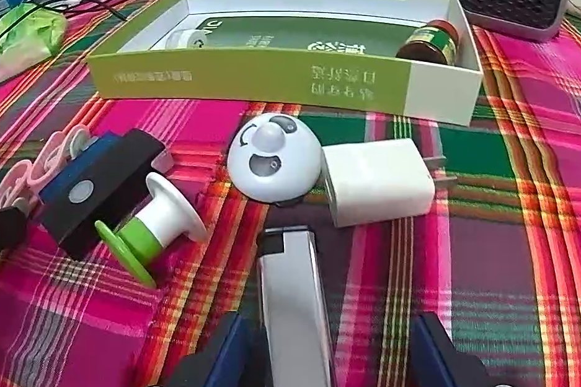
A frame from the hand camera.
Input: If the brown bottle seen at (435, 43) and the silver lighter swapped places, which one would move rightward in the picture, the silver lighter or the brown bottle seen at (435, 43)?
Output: The silver lighter.
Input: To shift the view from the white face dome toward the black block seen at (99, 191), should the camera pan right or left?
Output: Left.
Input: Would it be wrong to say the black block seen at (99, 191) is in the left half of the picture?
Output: No.
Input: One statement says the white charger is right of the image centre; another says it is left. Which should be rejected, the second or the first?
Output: The second.
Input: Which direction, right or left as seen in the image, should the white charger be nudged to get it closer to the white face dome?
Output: Left.
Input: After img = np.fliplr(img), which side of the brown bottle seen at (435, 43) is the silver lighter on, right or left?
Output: Right.
